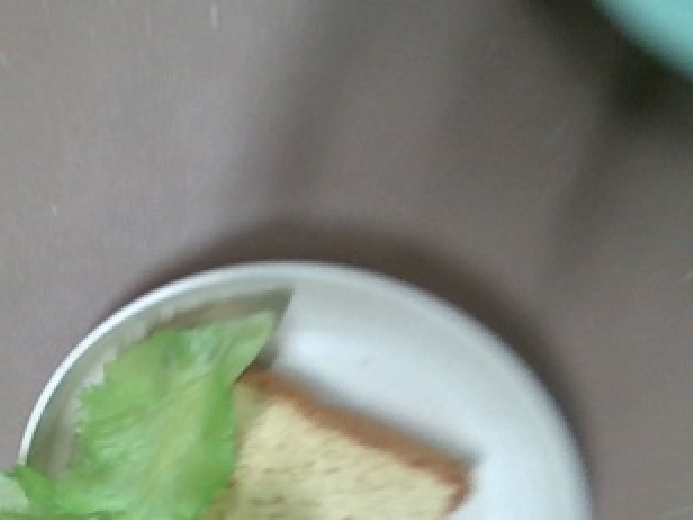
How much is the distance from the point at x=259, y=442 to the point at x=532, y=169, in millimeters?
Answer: 126 mm.
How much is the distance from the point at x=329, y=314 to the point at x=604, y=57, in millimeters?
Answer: 115 mm.
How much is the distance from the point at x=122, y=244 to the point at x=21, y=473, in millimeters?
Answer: 86 mm.
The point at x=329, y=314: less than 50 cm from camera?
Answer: Yep.
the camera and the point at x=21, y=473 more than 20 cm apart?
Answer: Yep.
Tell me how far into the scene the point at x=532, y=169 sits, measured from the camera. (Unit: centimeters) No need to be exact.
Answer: 29 cm.
